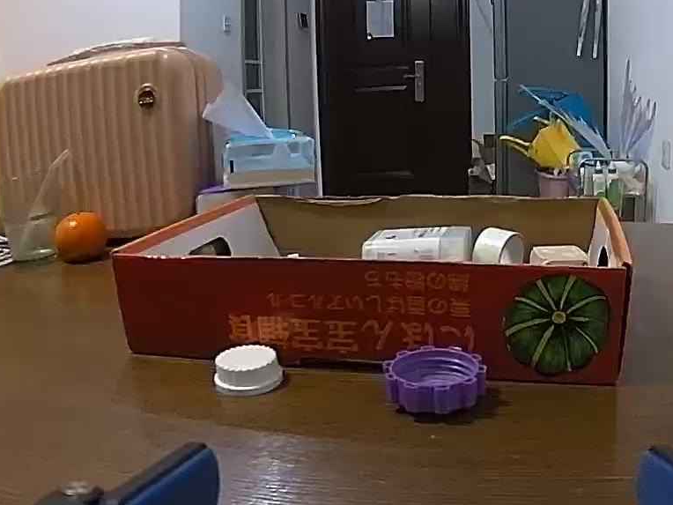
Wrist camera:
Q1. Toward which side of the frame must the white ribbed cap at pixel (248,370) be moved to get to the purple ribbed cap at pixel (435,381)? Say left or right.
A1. right

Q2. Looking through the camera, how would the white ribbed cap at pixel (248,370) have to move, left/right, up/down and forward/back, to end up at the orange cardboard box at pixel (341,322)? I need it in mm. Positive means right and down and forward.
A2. (50, -27, 22)

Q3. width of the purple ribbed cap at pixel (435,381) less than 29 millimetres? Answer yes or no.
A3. no

